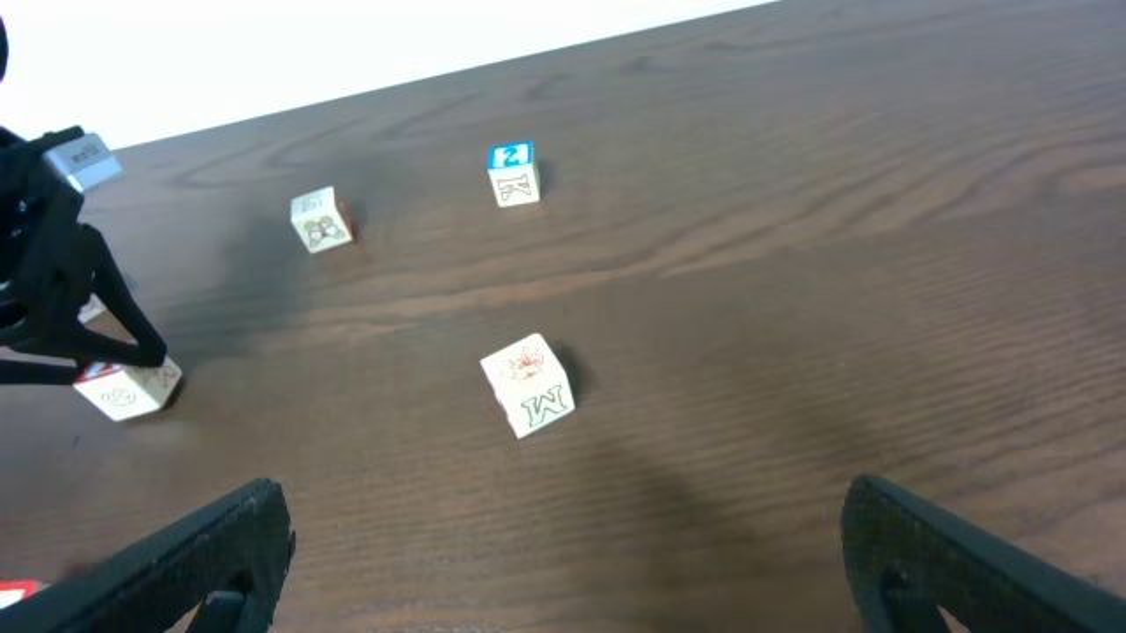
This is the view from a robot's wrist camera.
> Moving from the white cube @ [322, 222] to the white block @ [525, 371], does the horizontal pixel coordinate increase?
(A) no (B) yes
B
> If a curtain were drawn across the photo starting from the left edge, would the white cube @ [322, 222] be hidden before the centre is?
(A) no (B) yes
B
